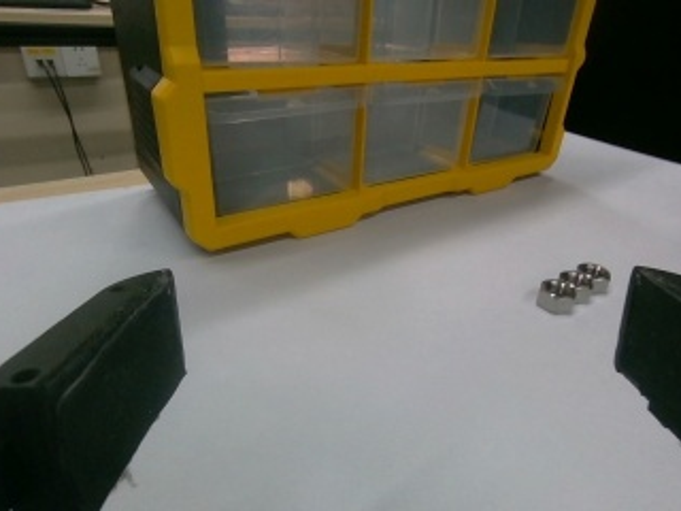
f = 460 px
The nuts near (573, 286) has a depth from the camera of 28.6 centimetres.
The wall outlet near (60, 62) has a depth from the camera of 113.7 centimetres.
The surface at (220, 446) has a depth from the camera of 19.3 centimetres.
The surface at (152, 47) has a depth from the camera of 26.9 centimetres.
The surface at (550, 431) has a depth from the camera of 20.8 centimetres.
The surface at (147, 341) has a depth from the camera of 7.9 centimetres.
